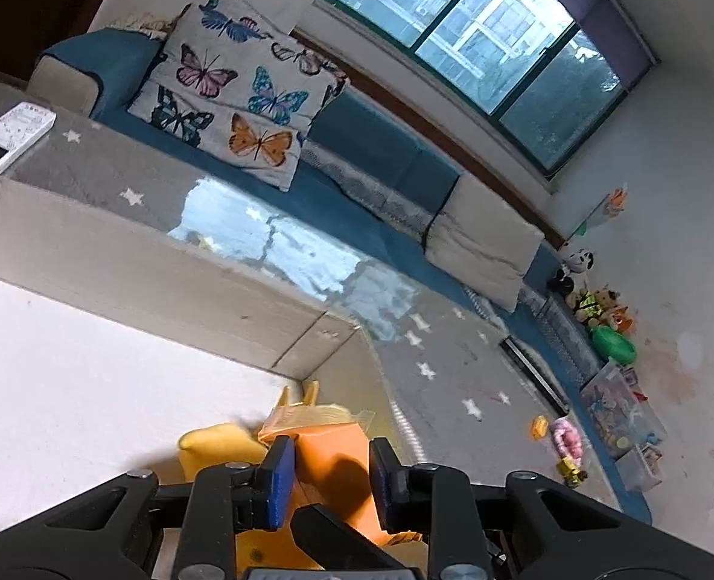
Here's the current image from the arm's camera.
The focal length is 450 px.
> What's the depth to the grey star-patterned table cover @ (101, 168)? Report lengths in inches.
14.4 inches
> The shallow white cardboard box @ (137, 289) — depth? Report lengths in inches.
9.4 inches
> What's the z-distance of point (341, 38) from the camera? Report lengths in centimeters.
210.2 centimeters
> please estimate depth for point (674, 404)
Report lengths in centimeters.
171.6 centimeters
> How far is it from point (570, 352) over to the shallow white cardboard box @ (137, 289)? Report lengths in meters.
2.246 meters
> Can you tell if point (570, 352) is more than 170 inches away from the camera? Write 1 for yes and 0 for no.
0
